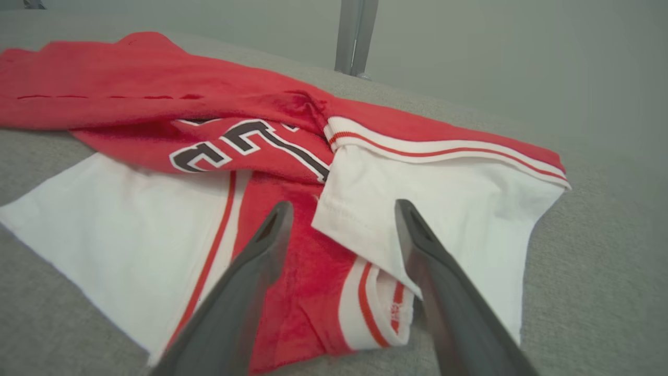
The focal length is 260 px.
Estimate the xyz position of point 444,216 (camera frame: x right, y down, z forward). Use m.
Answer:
(0.061, 0.016, 0.142)

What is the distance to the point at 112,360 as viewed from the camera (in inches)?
3.94

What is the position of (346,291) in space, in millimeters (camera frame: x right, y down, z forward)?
(6, 46, 114)

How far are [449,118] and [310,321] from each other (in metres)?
0.26

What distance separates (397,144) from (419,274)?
93 millimetres

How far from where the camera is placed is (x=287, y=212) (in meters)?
0.10

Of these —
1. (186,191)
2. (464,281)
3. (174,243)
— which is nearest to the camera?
(464,281)

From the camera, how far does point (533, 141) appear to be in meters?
0.27

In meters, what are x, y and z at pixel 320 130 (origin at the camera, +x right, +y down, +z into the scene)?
(-0.008, -0.034, 0.157)

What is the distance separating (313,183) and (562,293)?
15.8 cm

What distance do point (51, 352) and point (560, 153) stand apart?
0.40 metres

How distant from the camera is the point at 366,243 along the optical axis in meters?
0.12

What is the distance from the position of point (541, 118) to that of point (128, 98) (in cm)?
70.5

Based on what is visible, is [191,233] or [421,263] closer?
[421,263]

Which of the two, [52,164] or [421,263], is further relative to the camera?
[52,164]

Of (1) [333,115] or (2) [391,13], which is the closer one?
(1) [333,115]

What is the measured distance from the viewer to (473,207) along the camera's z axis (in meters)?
0.15

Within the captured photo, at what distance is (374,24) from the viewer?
53.3cm

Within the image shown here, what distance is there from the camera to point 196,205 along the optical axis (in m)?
0.14

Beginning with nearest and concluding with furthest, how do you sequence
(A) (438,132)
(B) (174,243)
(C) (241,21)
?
(B) (174,243), (A) (438,132), (C) (241,21)

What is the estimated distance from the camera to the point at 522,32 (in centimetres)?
46.2

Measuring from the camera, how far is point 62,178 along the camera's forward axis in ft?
0.50

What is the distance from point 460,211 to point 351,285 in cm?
7.7
